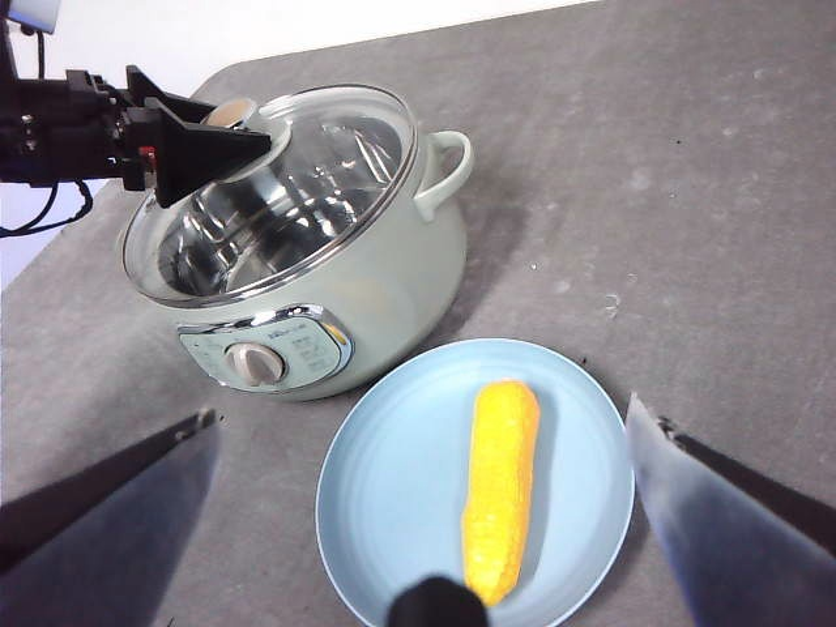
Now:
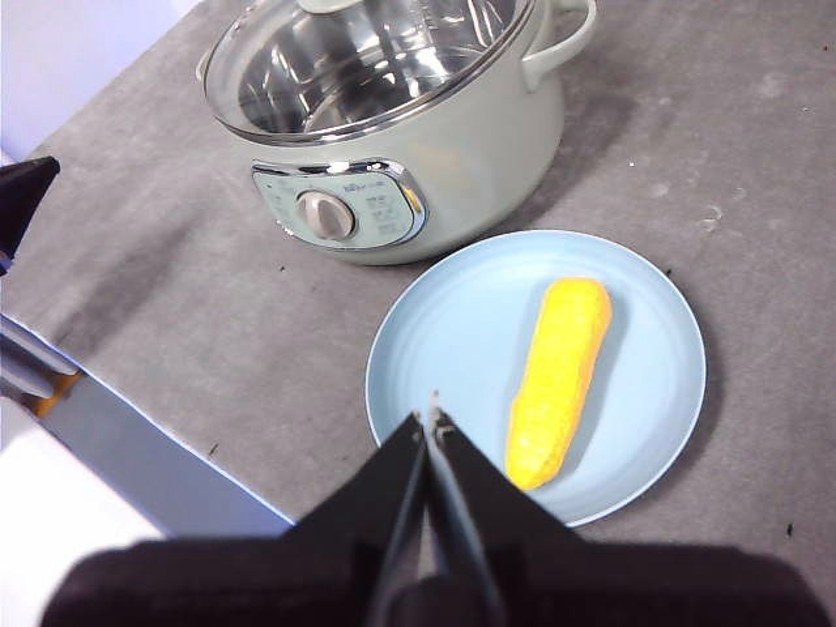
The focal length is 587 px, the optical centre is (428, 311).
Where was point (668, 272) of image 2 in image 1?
[583, 362]
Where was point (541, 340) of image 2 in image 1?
[478, 449]
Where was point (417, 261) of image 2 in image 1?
[352, 389]
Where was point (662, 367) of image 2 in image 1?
[596, 454]
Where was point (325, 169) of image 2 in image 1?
[249, 321]
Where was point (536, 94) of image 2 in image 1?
[434, 223]
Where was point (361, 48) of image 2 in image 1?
[270, 200]
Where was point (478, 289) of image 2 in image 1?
[415, 406]
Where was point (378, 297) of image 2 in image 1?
[319, 430]
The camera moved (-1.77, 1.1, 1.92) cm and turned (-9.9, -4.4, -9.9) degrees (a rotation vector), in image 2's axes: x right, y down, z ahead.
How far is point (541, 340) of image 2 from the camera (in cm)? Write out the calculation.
In image 1: (478, 449)
Lens distortion: small
With the camera's turn undone = (478, 449) rotated by (9.9, 4.4, 9.9) degrees = (506, 356)
Disparity in x = 506 - 541 = -35 px
Pixels from centre = 506 - 428 = 78 px
Depth = (focal length * move right - pixels from centre * move ahead) / disparity = (587 * (-1.77) - 78 * 1.92) / (-35) = (-1038.99 - 149.76) / (-35) = -1188.75 / (-35) = 34.0 cm
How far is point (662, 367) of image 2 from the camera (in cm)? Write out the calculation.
In image 1: (596, 454)
Lens distortion: small
With the camera's turn undone = (596, 454) rotated by (9.9, 4.4, 9.9) degrees = (621, 383)
Disparity in x = 621 - 662 = -41 px
Pixels from centre = 621 - 428 = 193 px
Depth = (focal length * move right - pixels from centre * move ahead) / disparity = (587 * (-1.77) - 193 * 1.92) / (-41) = (-1038.99 - 370.56) / (-41) = -1409.55 / (-41) = 34.4 cm
